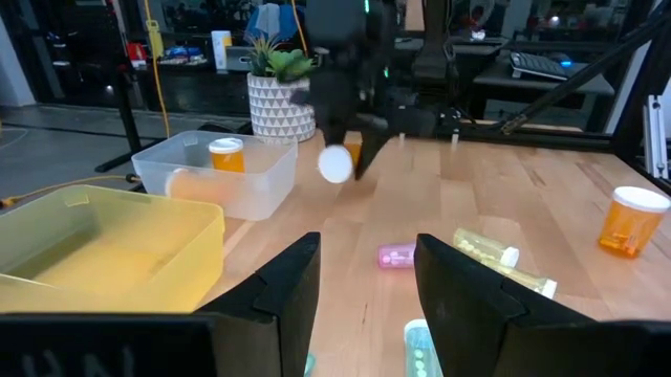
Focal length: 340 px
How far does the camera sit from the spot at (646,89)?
59 cm
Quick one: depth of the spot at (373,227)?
41 cm
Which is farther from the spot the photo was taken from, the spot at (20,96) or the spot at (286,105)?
the spot at (20,96)
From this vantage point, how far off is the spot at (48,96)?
346 cm
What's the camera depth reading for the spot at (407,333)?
27 cm
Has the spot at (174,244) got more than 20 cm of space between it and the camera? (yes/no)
yes
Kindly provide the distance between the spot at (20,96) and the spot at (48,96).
22 cm
